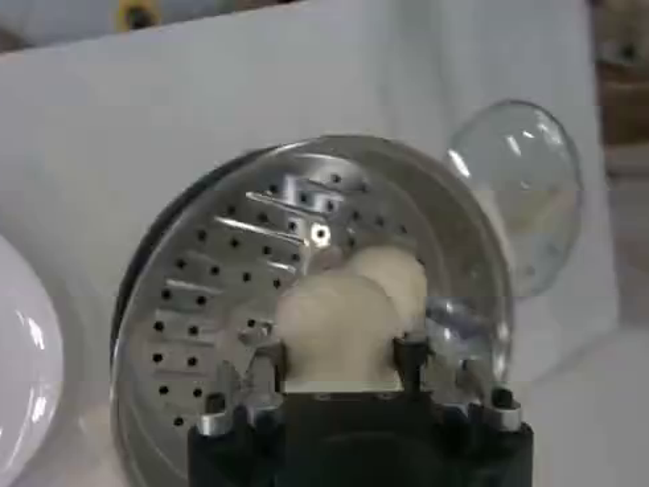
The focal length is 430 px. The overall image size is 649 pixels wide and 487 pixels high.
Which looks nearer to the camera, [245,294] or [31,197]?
[245,294]

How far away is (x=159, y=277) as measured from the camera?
293mm

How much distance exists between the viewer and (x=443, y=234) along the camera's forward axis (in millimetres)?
371

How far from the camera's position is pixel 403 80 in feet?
1.773

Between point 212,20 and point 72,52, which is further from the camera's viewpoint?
point 212,20

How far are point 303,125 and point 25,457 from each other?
0.421 metres

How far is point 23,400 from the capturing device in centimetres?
38.0

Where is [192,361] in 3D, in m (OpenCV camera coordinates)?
(-0.097, 0.087, 0.316)

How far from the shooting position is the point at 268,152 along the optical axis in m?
0.305

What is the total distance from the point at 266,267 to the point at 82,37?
0.751 m

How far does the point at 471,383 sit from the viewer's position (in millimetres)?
138

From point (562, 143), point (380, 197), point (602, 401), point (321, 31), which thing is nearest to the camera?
point (380, 197)

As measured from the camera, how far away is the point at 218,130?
45.0cm

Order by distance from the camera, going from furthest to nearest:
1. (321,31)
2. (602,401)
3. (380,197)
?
1. (602,401)
2. (321,31)
3. (380,197)

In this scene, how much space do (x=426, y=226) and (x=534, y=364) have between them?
433 millimetres

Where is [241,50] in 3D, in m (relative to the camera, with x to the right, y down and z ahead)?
(-0.087, -0.201, 0.453)

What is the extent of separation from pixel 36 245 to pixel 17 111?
11.8 cm

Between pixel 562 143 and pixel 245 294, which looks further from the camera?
pixel 562 143

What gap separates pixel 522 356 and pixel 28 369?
0.644 meters

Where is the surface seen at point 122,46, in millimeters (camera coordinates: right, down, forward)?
(-191, -185, 405)

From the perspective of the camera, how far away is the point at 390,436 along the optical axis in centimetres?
11.0

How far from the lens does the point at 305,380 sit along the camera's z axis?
19.3 cm

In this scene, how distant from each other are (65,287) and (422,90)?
1.523 ft
